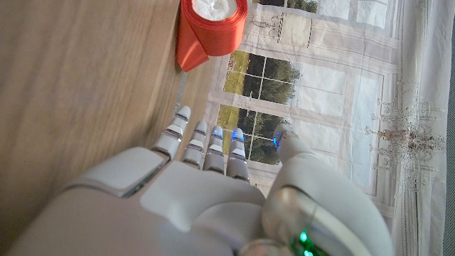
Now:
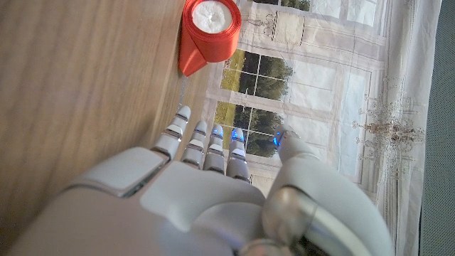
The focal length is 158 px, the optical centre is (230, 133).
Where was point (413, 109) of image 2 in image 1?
[431, 115]
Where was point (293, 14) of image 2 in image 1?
[300, 16]
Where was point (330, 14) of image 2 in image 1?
[339, 16]
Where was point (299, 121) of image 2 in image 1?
[307, 127]
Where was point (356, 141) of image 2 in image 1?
[369, 148]
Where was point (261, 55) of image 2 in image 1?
[266, 58]
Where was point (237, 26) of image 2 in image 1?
[242, 14]
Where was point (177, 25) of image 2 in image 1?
[174, 10]
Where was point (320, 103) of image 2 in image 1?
[330, 107]
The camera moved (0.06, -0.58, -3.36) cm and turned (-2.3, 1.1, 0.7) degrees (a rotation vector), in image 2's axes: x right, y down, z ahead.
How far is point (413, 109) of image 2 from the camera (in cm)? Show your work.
Match in image 1: (431, 115)
Lens distortion: small
Corrected for the turn = (431, 115) rotated by (2.3, -1.1, -0.7) degrees = (424, 107)
Parallax in x = 424 - 413 = 11 px
Pixels from centre = 424 - 230 = 194 px
Depth = (focal length · move right - pixels from centre · move ahead) / parallax = (158 · 0.06 - 194 · (-3.36)) / 11 = (9.48 - (-651.84)) / 11 = 661.32 / 11 = 60.1 cm
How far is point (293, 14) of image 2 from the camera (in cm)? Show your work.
Match in image 1: (300, 16)
Lens distortion: small, but non-square pixels can throw off triangulation
Estimated depth ≈ 60.5 cm
